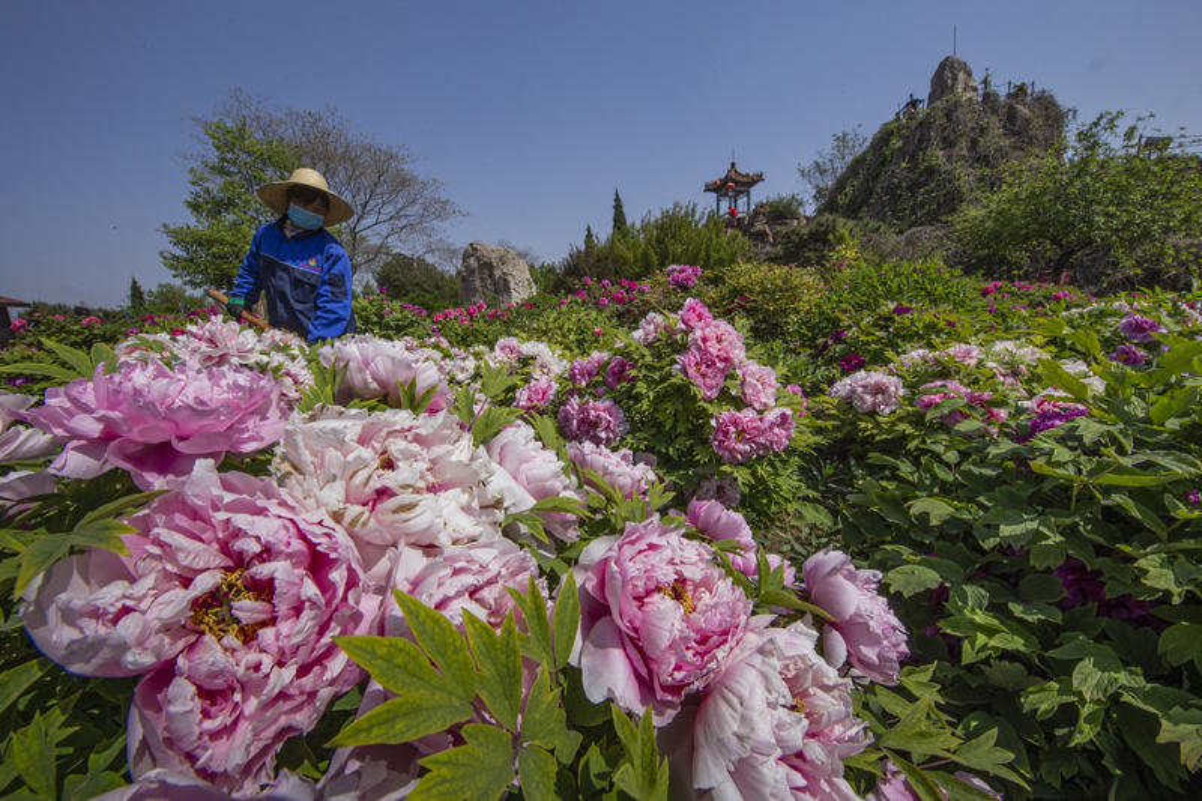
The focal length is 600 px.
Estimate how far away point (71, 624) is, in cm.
49.8
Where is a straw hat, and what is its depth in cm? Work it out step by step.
Location: (304, 179)
Opposite edges: (260, 187), (353, 209)
Span in pixels = √((353 - 260)² + (209 - 187)²) = 96 px
Physical span ≈ 37.0 cm
Distance from the camera = focal length × physical span / span in pixels = 600 × 37.0 / 96 = 231.2 cm
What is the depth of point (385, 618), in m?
0.533
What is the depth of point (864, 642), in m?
0.666
